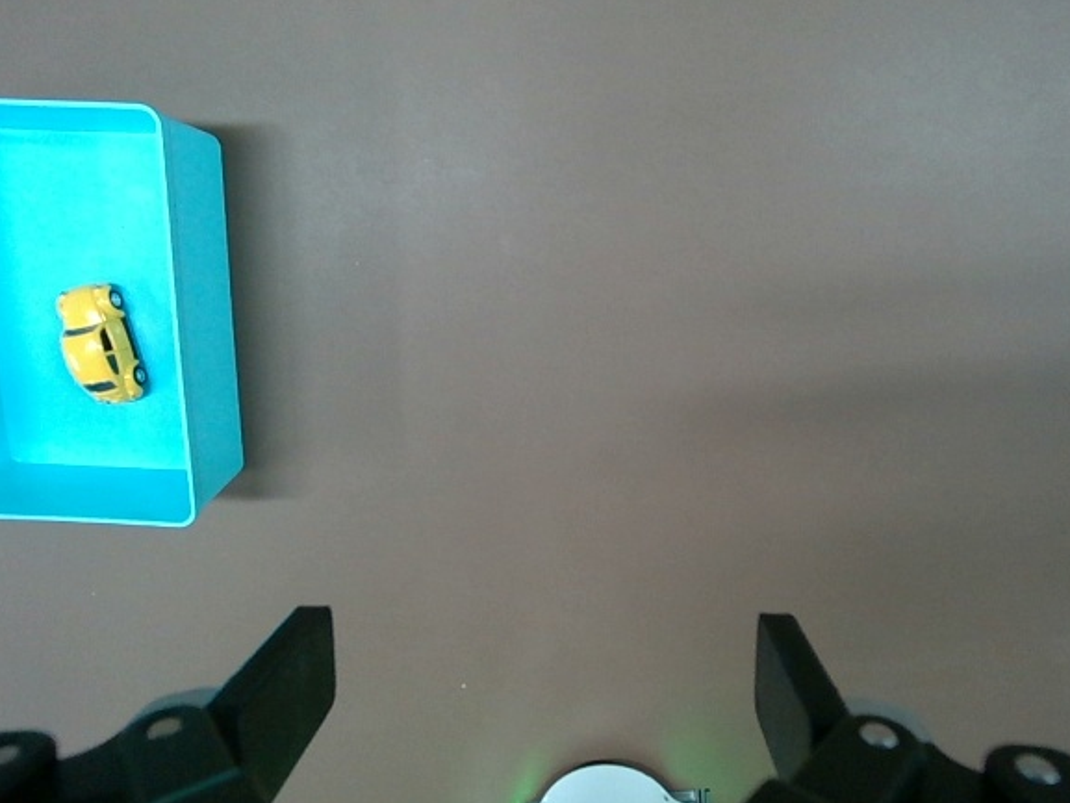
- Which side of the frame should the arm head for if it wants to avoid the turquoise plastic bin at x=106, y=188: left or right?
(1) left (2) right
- 2
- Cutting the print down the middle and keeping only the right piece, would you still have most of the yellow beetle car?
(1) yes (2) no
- 2
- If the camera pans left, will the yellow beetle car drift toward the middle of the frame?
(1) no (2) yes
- 2
